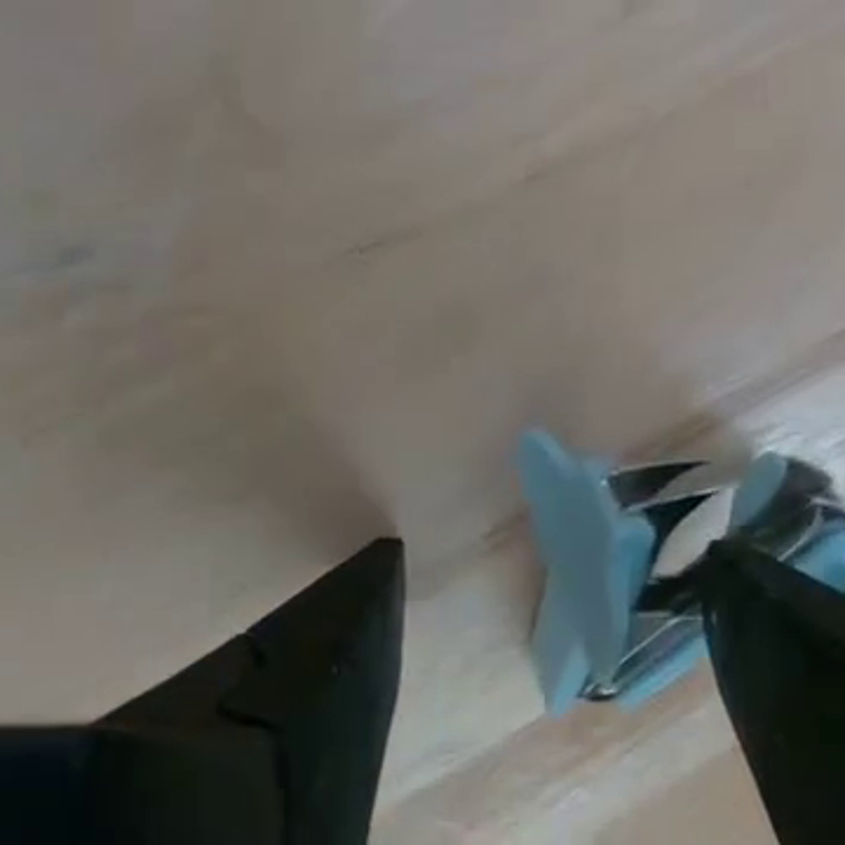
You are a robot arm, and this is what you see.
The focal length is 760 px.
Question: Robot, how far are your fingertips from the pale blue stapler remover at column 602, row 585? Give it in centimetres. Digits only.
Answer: 0.8

